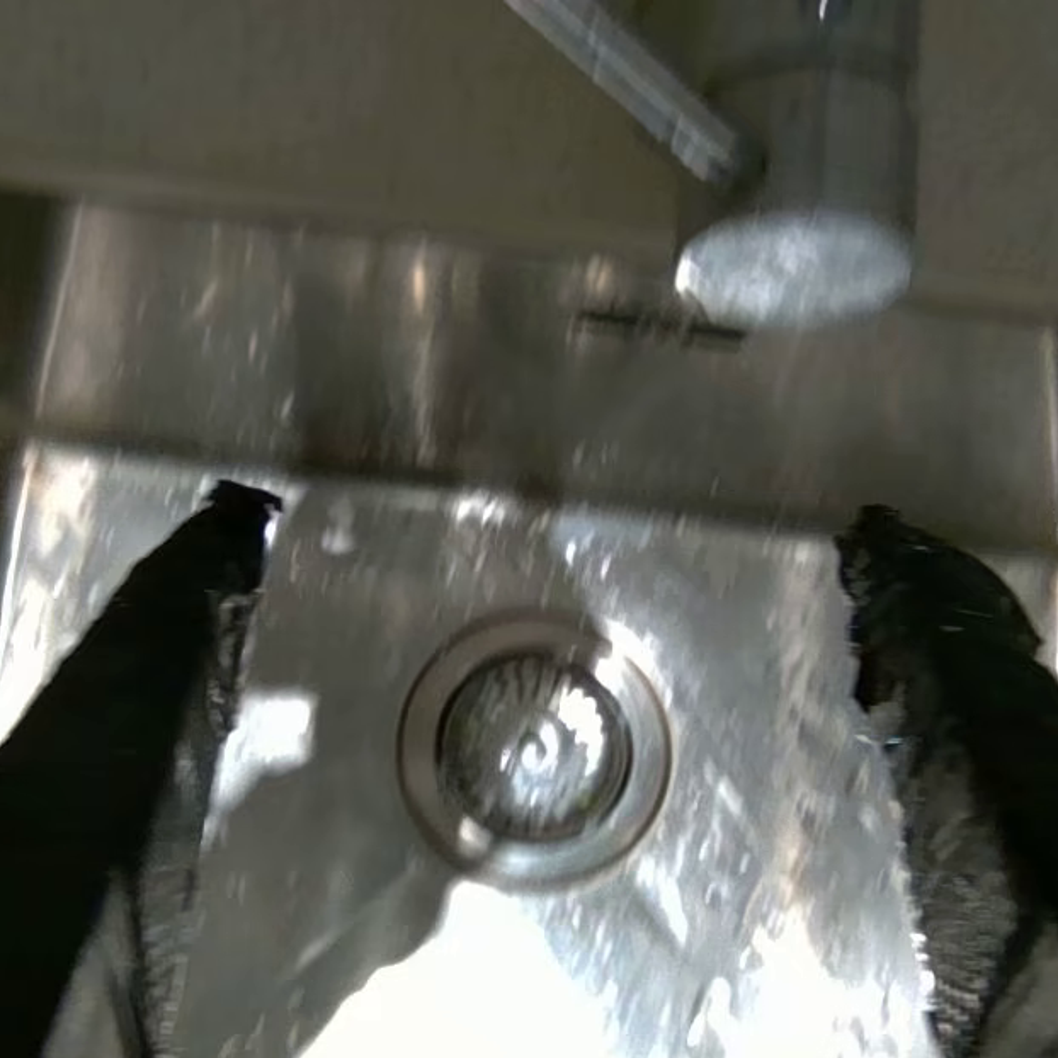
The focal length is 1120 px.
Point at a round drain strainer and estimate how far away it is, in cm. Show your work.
Pixel: (529, 737)
Opposite edges: (400, 749), (667, 749)
Size in the image = 667 − 400 = 267 px
Actual size ≈ 10.9 cm
Depth = focal length × actual size / size in the image = 1120 × 10.9 / 267 = 45.7 cm
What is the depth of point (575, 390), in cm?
34.7
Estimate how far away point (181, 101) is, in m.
0.266
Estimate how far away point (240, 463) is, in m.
0.455
